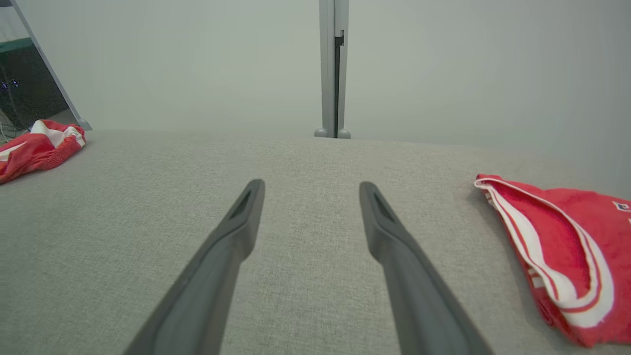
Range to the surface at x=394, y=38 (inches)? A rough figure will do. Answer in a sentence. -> The range from the camera to the surface at x=394, y=38 is 22 in.
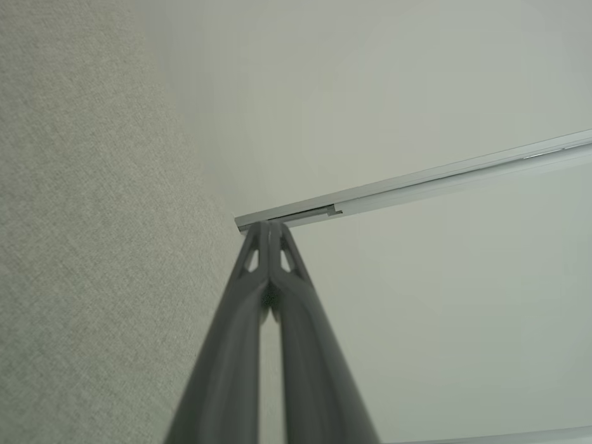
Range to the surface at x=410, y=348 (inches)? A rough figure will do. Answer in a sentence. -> The range from the camera to the surface at x=410, y=348 is 35 in.
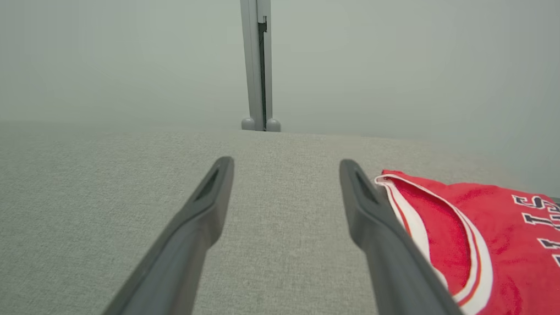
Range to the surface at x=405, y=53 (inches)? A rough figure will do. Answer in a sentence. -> The range from the camera to the surface at x=405, y=53 is 23 in.
